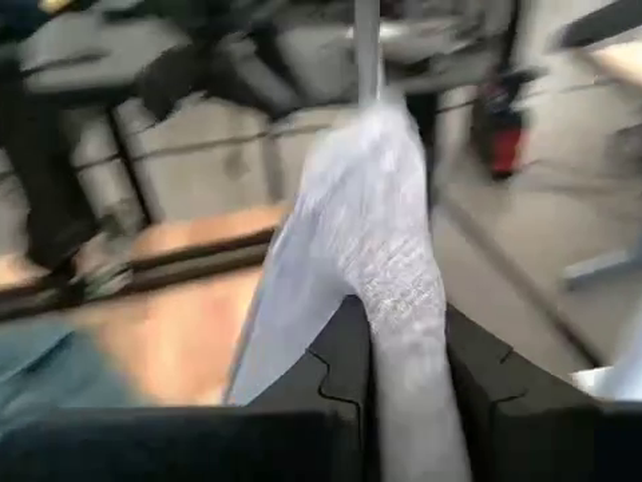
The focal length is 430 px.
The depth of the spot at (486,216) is 211.1 centimetres.
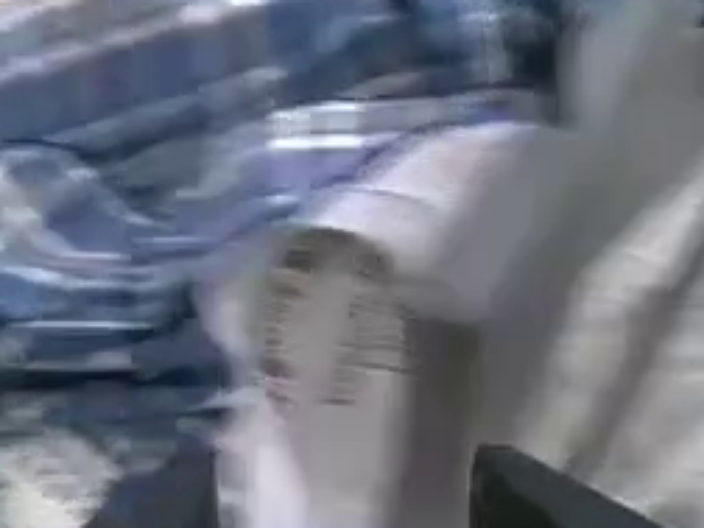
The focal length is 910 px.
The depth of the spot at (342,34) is 34.2 centimetres.
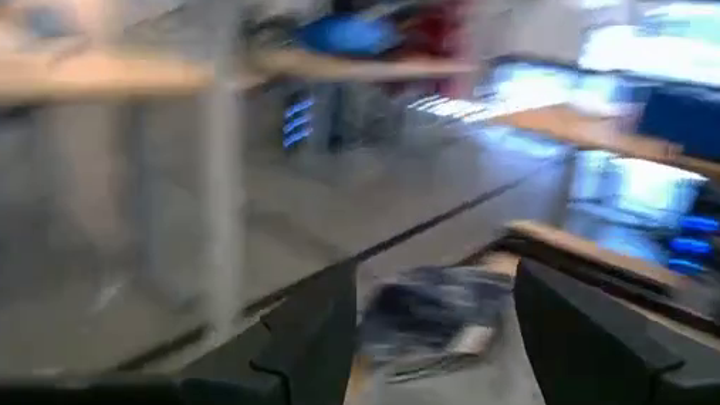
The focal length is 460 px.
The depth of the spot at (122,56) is 162.5 centimetres.
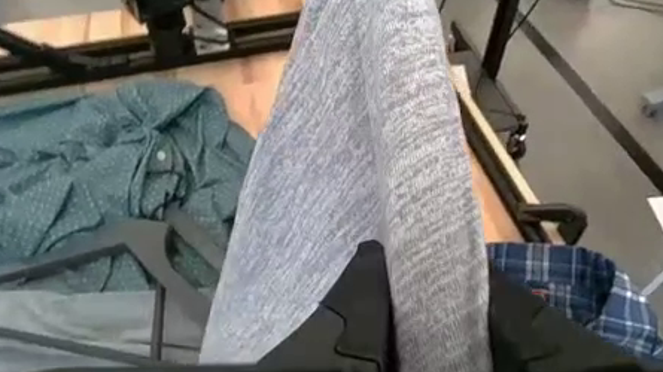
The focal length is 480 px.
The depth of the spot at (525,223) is 56.0 centimetres.
